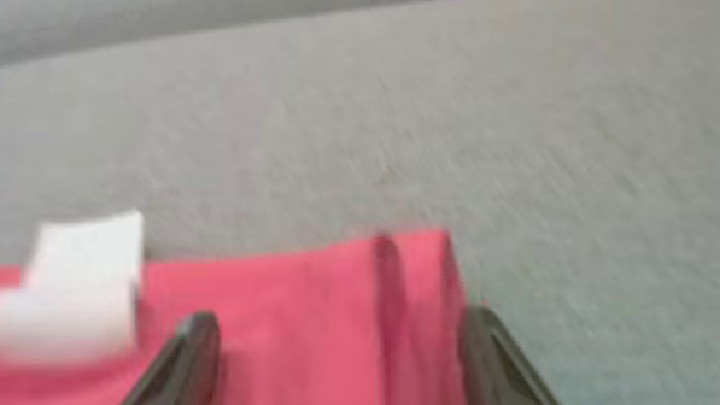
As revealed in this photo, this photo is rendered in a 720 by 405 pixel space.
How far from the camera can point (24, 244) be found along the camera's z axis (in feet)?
0.527

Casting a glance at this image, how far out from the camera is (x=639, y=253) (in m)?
0.148

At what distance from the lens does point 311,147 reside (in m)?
0.191

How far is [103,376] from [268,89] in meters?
0.143

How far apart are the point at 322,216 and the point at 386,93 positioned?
72 millimetres

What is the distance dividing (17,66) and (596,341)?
0.870 ft

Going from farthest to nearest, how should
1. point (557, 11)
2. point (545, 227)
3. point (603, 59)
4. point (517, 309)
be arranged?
point (557, 11), point (603, 59), point (545, 227), point (517, 309)

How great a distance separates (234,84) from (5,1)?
1.043ft

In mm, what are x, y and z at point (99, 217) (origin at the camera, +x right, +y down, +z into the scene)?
(-75, 4, 168)

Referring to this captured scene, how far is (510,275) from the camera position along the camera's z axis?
5.65 inches

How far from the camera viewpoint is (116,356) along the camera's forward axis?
10.7 cm

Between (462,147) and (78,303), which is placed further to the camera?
(462,147)

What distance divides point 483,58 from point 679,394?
0.502 feet

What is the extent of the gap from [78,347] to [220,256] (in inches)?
2.00

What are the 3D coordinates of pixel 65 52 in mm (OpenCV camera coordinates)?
(-214, -109, 438)

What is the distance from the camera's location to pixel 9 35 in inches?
17.06

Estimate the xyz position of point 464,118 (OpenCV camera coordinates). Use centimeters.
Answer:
(3.4, -2.7, 20.0)

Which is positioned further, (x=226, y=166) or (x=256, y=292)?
(x=226, y=166)

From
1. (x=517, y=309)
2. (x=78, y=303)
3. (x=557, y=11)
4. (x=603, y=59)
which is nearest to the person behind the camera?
(x=78, y=303)

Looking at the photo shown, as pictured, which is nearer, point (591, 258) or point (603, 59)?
point (591, 258)

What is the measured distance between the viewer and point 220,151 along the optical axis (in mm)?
193

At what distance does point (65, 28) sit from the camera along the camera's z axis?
0.436 m

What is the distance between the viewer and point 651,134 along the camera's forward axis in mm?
188
